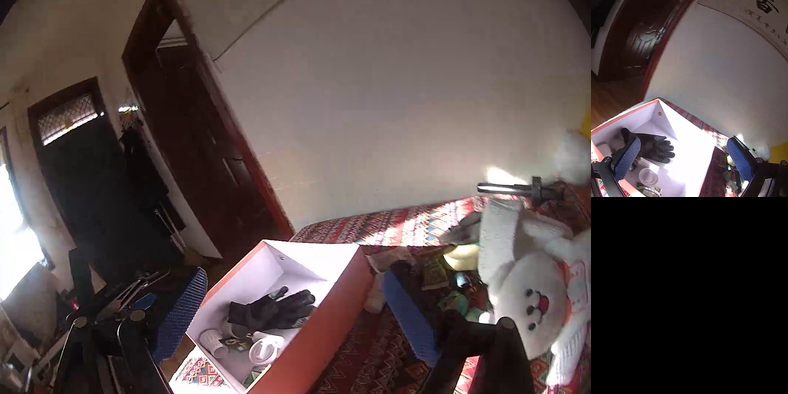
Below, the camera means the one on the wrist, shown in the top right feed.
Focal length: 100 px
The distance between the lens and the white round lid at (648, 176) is 0.233 m.
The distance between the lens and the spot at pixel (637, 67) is 1.754 m.
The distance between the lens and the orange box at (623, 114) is 0.274 m.
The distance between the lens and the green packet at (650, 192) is 0.189 m.
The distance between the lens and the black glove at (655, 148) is 0.317 m.
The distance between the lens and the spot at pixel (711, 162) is 0.431 m.
